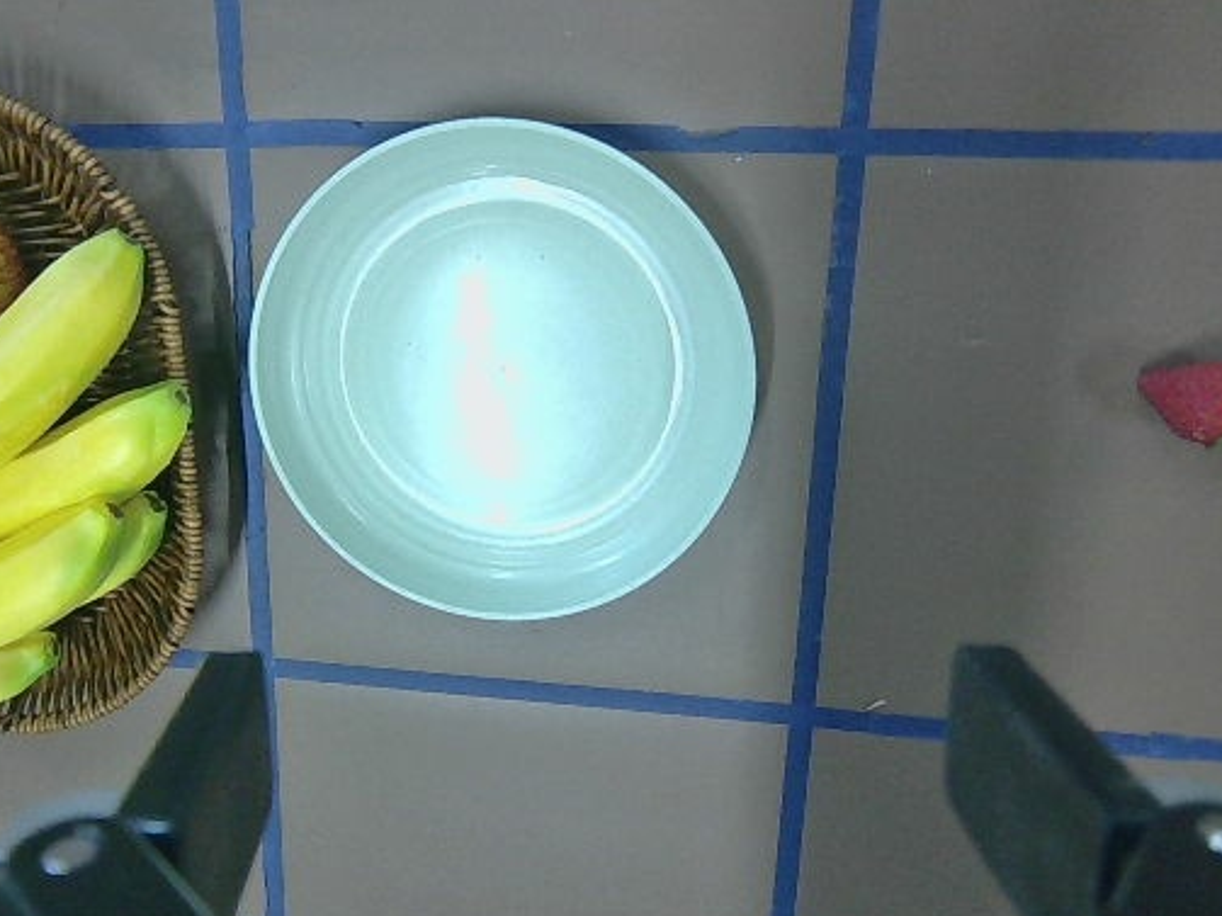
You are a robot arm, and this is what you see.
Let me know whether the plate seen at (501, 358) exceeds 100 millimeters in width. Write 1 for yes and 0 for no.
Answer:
1
